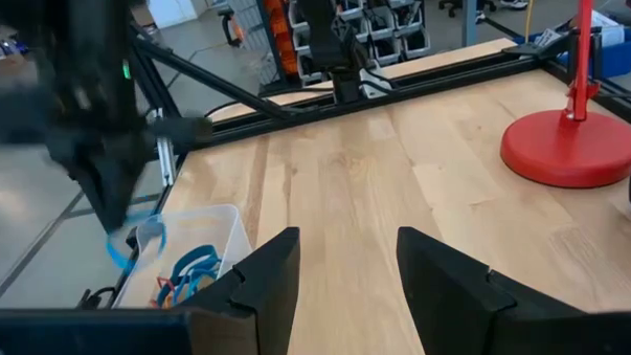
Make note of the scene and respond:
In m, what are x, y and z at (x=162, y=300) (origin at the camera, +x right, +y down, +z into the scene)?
(-0.170, 0.136, 0.372)

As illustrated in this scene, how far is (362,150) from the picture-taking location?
0.568m

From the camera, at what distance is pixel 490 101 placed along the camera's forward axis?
593mm

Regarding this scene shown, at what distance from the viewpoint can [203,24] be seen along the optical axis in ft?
17.394

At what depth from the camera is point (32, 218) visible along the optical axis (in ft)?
7.157

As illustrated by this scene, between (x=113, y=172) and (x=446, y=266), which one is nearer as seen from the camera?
(x=446, y=266)

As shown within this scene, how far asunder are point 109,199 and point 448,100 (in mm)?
571

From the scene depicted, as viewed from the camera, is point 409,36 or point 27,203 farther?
point 27,203

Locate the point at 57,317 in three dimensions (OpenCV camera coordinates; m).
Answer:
(-0.027, 0.014, 0.034)

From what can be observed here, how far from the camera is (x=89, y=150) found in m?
0.264

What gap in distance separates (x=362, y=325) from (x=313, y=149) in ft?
1.119

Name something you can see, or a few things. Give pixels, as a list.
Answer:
- blue rubber band (135, 243)

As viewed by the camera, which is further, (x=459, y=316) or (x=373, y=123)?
(x=373, y=123)

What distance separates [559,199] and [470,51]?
0.474m

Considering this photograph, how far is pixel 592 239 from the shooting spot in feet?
1.141

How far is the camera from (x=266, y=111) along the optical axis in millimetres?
678

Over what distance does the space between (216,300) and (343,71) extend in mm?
632

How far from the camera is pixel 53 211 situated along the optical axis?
86.55 inches
